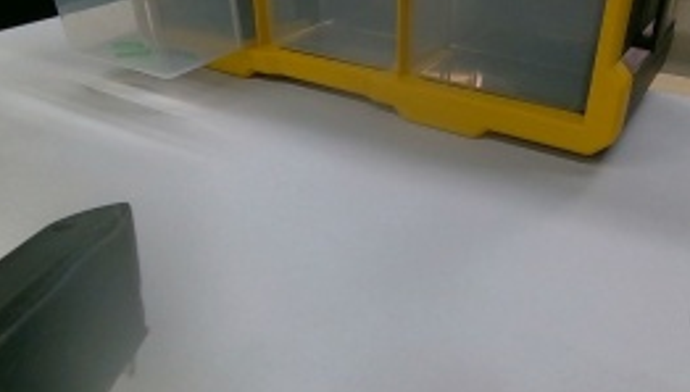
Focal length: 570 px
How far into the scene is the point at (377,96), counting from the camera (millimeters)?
365 millimeters
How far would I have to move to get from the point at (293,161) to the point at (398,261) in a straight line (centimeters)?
10 centimeters
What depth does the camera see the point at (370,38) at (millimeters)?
367 millimeters
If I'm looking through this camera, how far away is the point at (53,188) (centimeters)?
30 centimeters
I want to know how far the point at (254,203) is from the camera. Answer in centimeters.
28 centimeters
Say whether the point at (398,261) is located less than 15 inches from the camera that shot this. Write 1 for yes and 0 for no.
1
